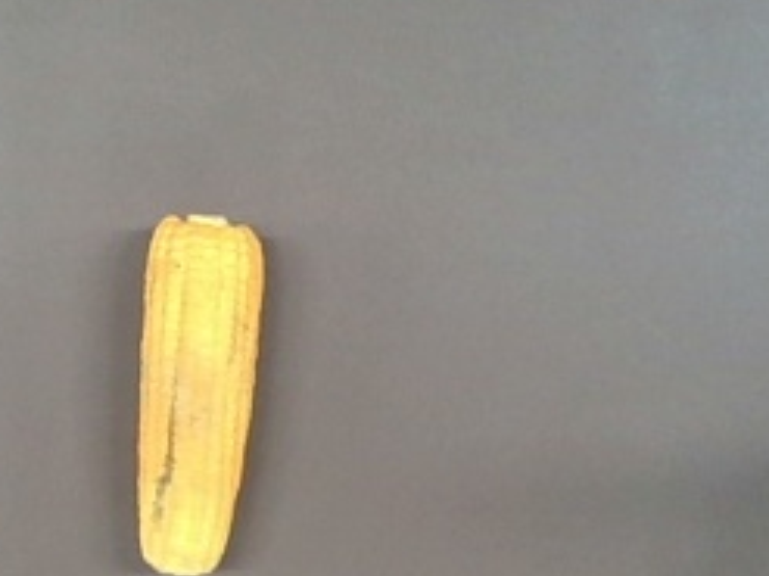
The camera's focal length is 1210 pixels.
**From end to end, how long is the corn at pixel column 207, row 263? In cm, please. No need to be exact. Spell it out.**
sixteen centimetres

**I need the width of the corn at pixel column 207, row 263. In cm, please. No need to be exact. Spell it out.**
five centimetres

